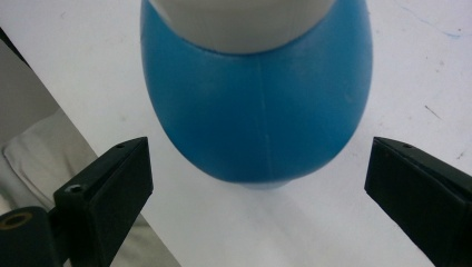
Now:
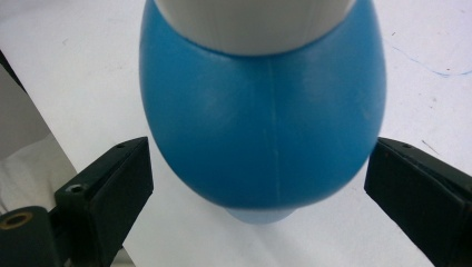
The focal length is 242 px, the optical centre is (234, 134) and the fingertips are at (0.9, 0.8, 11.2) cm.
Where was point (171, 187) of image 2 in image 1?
[180, 158]
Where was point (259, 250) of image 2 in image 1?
[265, 213]
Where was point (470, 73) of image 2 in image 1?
out of view
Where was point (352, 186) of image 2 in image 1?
[352, 152]
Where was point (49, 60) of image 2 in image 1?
[49, 34]
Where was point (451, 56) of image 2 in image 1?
[464, 15]
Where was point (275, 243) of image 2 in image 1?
[279, 206]
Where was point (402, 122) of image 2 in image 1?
[406, 88]
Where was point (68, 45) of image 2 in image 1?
[66, 18]
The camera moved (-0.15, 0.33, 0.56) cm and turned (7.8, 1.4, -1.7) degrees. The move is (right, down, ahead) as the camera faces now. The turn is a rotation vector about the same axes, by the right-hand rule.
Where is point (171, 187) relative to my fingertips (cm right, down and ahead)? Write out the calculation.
Match in image 1: (180, 158)
Lens distortion: small
Corrected for the turn = (180, 158) rotated by (-7.8, -1.4, 1.7) degrees = (171, 190)
Parallax in y = 190 − 187 = 3 px, too small to triangulate
Estimated depth ≈ 20.1 cm
Right of the camera = (x − centre x) × depth ÷ focal length = (171 − 234) × 20.1 ÷ 242 = -5.2 cm
Down from the camera = (y − centre y) × depth ÷ focal length = (187 − 134) × 20.1 ÷ 242 = 4.4 cm
Offset = (right, down, depth) − fingertips = (-5.2, 4.4, 20.1) − (0.9, 0.8, 11.2) = (-6.1, 3.6, 8.9) cm
Would closing now pinch that exact spot? no
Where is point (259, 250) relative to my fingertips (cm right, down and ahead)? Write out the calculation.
Match in image 1: (265, 213)
Lens distortion: small
Corrected for the turn = (265, 213) rotated by (-7.8, -1.4, 1.7) degrees = (258, 252)
Parallax in y = 252 − 250 = 2 px, too small to triangulate
Estimated depth ≈ 17.9 cm
Right of the camera = (x − centre x) × depth ÷ focal length = (259 − 234) × 17.9 ÷ 242 = 1.8 cm
Down from the camera = (y − centre y) × depth ÷ focal length = (250 − 134) × 17.9 ÷ 242 = 8.6 cm
Offset = (right, down, depth) − fingertips = (1.8, 8.6, 17.9) − (0.9, 0.8, 11.2) = (0.9, 7.8, 6.7) cm
Would closing now pinch that exact spot? no
